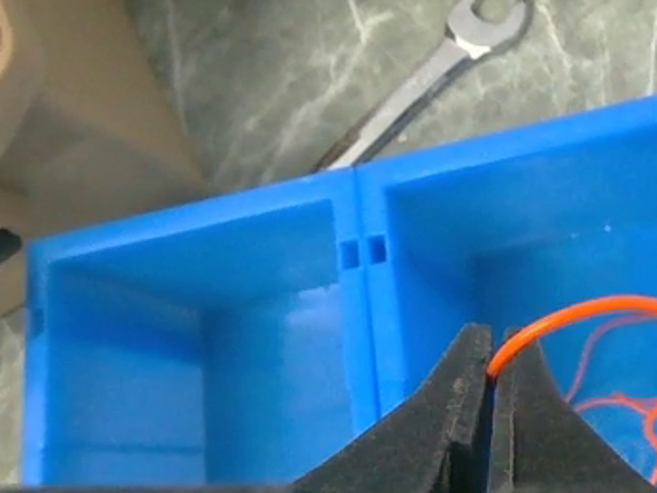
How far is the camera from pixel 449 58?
45.3 cm

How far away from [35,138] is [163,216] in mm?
68

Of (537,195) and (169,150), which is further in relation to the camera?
(169,150)

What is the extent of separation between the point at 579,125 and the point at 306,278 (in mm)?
180

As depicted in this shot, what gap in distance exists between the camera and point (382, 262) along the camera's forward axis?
1.053 ft

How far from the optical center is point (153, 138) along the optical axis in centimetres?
45.8

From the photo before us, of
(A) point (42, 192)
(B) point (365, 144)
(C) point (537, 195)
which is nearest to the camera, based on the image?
(C) point (537, 195)

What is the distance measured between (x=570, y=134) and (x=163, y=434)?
0.816ft

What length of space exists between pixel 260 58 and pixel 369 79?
0.073m

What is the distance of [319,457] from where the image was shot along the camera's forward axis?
1.408 feet

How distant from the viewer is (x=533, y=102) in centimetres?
43.1

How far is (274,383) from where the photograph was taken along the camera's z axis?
0.450 m

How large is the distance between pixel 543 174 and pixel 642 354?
0.110 metres

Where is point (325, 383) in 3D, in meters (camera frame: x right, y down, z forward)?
(0.000, 0.070, 0.438)

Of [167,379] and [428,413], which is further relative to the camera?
[167,379]

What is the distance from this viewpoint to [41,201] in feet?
1.383

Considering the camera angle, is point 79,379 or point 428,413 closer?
point 428,413

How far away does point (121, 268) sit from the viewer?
1.308 feet

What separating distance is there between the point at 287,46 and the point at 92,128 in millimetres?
143

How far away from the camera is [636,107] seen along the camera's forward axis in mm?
292

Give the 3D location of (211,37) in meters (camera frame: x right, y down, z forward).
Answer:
(-0.068, -0.127, 0.530)

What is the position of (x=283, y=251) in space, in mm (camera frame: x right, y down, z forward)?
(-18, 2, 391)

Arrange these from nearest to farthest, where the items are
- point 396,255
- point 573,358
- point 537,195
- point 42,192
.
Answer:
point 396,255 < point 537,195 < point 573,358 < point 42,192
